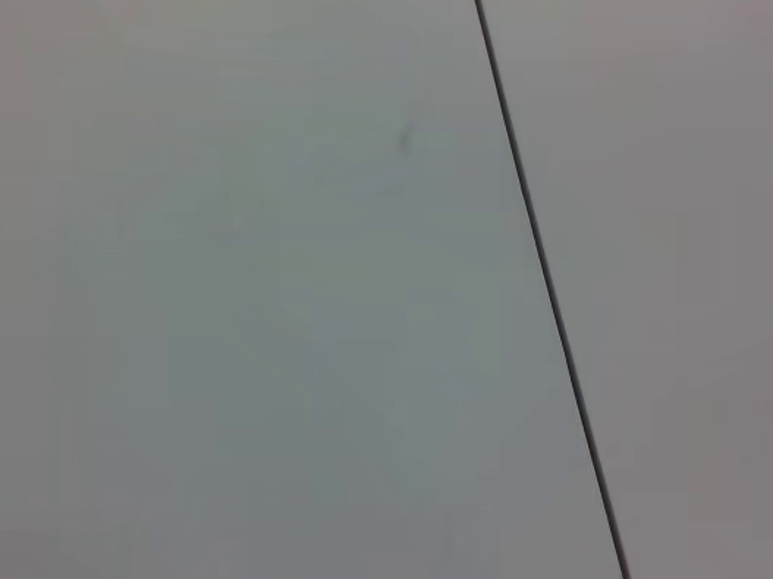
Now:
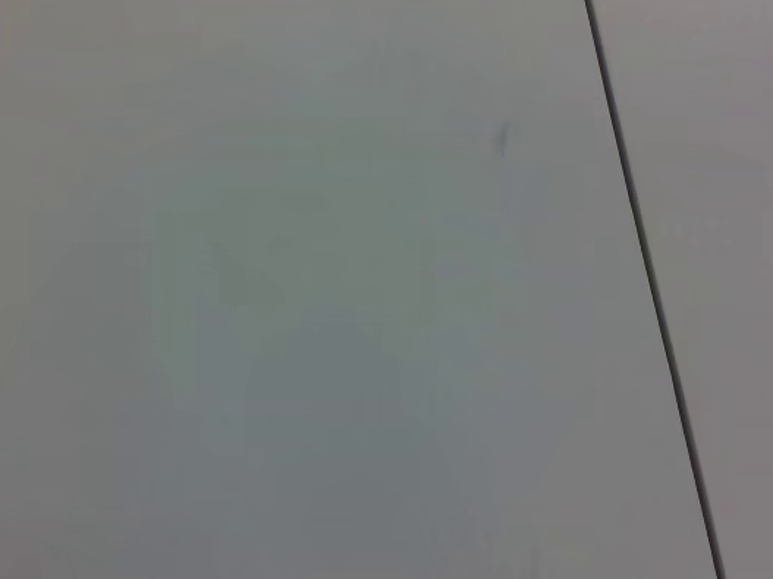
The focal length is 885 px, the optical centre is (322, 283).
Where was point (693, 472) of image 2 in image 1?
[587, 451]
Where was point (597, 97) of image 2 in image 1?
[492, 107]
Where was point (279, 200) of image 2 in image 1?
[199, 214]
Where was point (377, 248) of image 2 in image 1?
[293, 256]
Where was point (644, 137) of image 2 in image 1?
[536, 143]
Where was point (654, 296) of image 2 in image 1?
[549, 291]
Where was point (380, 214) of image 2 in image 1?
[295, 224]
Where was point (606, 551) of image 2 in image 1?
[511, 529]
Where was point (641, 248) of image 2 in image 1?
[536, 246]
